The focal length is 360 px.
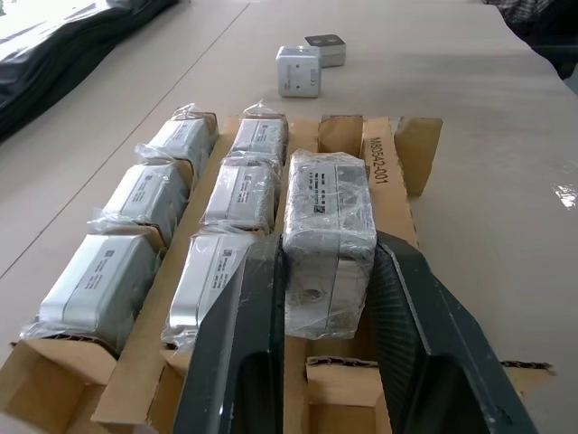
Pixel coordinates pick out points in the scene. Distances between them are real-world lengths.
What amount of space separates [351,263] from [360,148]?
14.1cm

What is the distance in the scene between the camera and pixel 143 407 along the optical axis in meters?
0.101

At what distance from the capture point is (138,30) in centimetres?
50.1

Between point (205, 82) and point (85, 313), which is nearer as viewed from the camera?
point (85, 313)

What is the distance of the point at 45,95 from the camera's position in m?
0.324

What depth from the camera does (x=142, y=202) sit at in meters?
0.150

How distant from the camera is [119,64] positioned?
407 millimetres

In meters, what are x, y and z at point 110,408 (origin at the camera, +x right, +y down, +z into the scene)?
(-0.052, 0.056, 0.102)

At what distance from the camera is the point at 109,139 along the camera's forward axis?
0.285 meters

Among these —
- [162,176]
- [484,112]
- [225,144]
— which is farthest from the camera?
[484,112]

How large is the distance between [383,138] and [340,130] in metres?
0.026

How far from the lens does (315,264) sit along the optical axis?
3.39 inches

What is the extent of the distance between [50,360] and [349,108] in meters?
0.281

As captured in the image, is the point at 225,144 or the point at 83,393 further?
the point at 225,144

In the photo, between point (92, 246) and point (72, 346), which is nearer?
point (72, 346)

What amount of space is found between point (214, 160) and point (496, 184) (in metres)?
0.180

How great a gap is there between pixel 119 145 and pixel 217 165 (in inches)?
5.20

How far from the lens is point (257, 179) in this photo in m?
0.159

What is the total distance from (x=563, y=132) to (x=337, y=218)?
0.937 feet

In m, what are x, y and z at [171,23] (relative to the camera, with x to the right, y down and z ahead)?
(-0.178, -0.292, 0.526)

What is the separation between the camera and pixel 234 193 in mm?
151

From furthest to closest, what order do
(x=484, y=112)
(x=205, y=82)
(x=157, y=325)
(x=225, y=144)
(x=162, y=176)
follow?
(x=205, y=82) > (x=484, y=112) > (x=225, y=144) > (x=162, y=176) > (x=157, y=325)

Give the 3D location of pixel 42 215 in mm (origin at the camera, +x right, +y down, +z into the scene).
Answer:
(-153, -1, 216)
